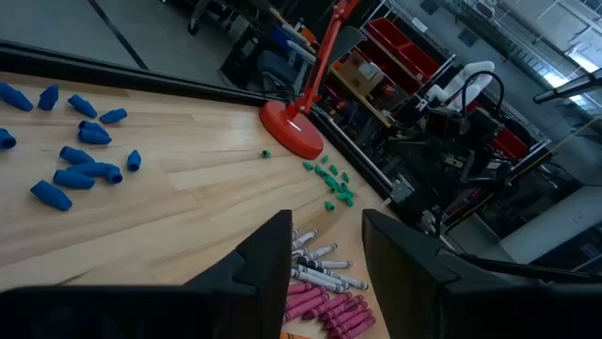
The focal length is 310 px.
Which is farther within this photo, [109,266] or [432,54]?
[432,54]

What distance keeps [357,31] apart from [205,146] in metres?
2.223

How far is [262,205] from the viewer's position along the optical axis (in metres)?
0.375

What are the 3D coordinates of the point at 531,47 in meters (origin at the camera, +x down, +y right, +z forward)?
(-1.530, 2.807, 3.691)

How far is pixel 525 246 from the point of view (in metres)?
4.400

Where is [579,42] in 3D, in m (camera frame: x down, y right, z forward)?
(-1.455, 3.112, 3.392)

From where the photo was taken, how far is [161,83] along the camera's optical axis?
0.392 metres

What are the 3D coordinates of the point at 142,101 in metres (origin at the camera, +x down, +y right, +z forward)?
(-0.085, -0.192, 0.362)

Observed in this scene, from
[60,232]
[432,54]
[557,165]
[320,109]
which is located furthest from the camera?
[557,165]

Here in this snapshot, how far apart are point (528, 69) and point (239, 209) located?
4.650 meters

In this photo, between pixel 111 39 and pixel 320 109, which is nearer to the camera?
pixel 320 109

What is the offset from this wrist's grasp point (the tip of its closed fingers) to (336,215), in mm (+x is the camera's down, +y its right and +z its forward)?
(50, 44, 385)

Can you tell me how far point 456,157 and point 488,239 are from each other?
5266 millimetres

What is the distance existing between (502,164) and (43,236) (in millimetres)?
871

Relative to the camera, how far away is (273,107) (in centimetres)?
58.8

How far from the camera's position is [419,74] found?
361.2 centimetres

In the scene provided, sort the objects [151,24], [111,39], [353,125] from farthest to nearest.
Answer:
[353,125] → [151,24] → [111,39]

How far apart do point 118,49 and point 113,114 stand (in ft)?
7.095

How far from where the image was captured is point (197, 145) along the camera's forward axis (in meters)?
0.373

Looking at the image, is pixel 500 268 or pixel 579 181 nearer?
pixel 500 268

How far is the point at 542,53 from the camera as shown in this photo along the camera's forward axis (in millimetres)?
3647

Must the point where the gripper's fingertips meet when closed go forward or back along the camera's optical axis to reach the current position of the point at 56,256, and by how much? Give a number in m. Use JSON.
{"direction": "forward", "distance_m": 0.078}

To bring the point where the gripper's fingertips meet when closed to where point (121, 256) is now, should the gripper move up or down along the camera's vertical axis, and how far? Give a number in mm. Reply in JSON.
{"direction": "down", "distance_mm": 41}

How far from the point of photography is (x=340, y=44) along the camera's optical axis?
230.6 cm

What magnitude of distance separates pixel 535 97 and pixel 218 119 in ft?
14.813

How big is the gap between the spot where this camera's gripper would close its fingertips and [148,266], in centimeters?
17.5

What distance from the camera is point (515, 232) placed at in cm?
447.6
